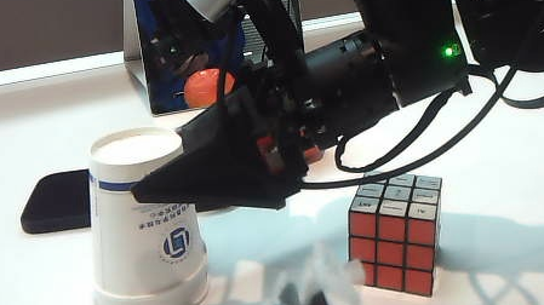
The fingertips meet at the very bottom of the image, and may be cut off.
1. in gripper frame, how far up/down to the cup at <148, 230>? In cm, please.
Down: 16 centimeters.
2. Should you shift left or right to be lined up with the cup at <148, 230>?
Left.
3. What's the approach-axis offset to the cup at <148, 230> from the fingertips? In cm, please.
18 centimeters.
